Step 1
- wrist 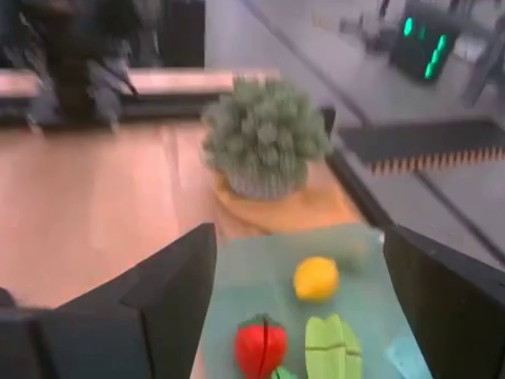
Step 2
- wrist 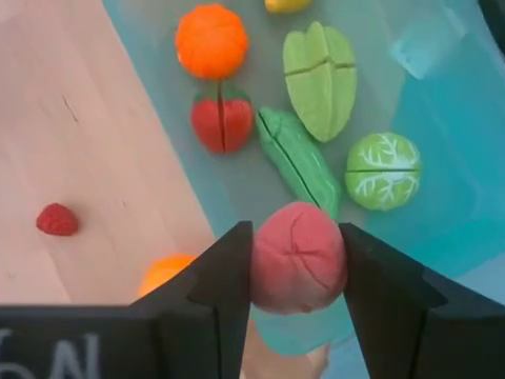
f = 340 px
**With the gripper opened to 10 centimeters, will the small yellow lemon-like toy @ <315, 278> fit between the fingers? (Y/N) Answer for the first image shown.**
Y.

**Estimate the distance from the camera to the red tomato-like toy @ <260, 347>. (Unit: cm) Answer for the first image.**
27.4 centimeters.

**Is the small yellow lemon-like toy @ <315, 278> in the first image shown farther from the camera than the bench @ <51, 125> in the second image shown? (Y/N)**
Y.

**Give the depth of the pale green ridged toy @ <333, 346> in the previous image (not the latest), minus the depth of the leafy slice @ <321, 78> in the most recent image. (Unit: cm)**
5.7 centimeters.

